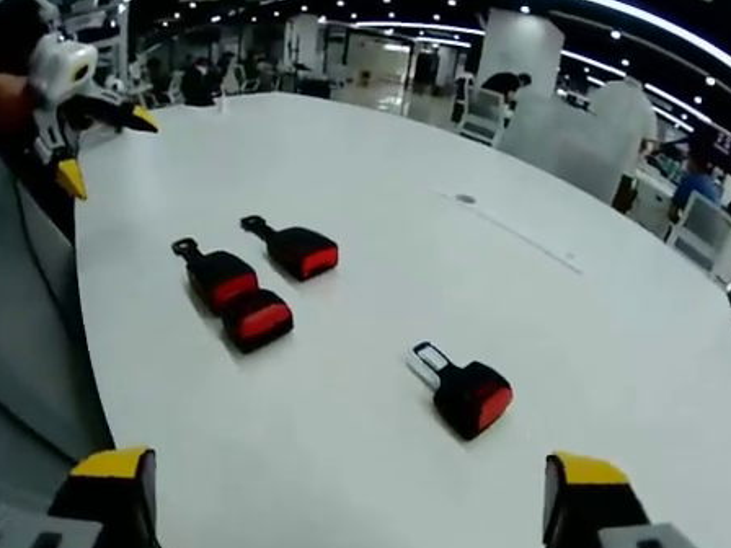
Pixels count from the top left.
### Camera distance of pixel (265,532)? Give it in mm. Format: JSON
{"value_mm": 147}

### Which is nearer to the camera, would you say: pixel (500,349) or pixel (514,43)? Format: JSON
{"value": "pixel (500,349)"}

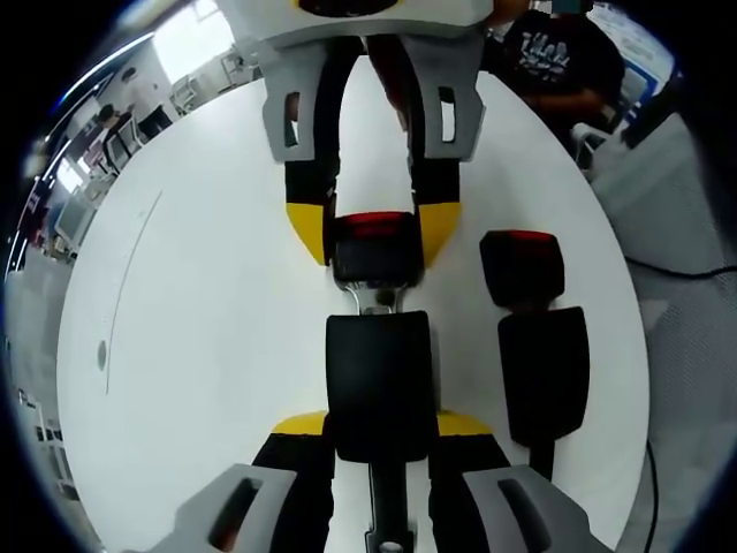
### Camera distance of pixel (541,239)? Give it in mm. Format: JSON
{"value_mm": 120}

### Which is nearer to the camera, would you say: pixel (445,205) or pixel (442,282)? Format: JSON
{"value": "pixel (445,205)"}

